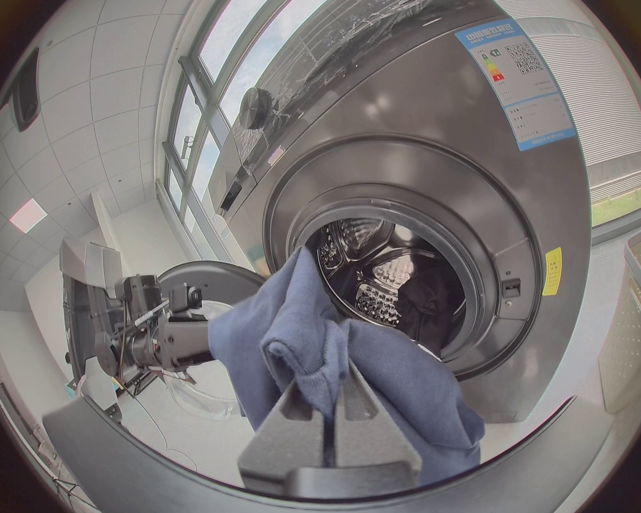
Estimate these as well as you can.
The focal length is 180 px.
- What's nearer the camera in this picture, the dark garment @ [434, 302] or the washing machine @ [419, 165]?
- The washing machine
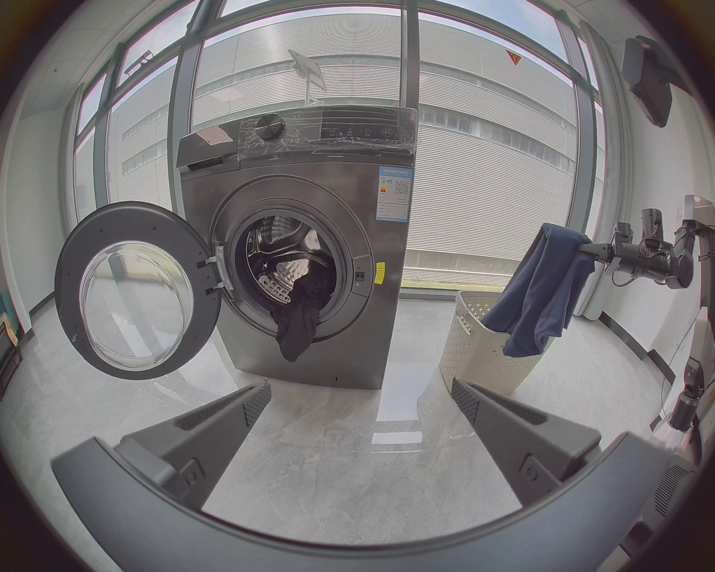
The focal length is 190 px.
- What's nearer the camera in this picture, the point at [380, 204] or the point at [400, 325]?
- The point at [380, 204]
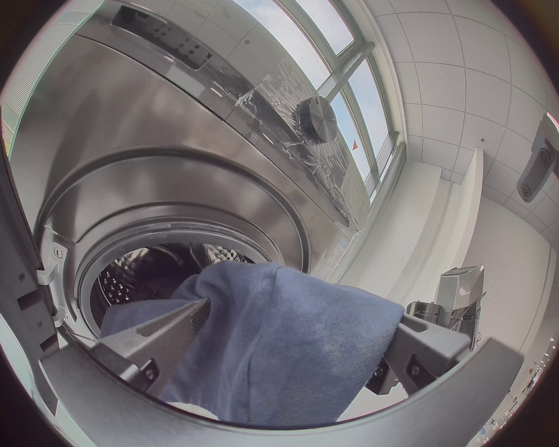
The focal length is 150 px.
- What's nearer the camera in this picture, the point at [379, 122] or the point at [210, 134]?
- The point at [210, 134]
